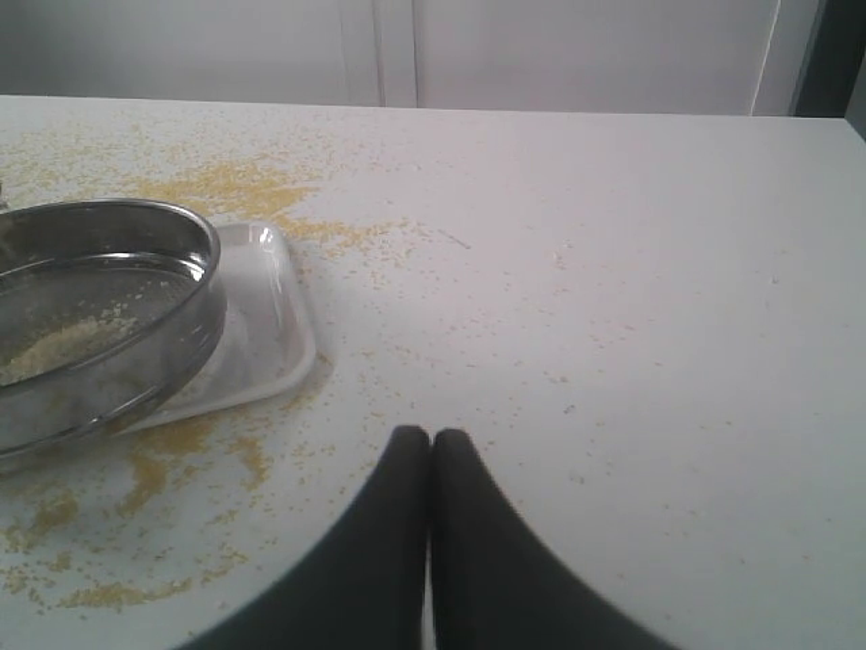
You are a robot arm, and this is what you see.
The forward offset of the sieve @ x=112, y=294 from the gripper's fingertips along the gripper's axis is 0.312 metres.
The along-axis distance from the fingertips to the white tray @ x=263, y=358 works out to 0.253 metres.
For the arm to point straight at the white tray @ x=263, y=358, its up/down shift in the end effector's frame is 0.097 metres down.
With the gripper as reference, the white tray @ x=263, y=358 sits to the left.
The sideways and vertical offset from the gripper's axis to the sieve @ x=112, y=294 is 0.204 metres to the left and 0.079 metres down.
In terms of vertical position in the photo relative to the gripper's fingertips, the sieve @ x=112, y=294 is further up.
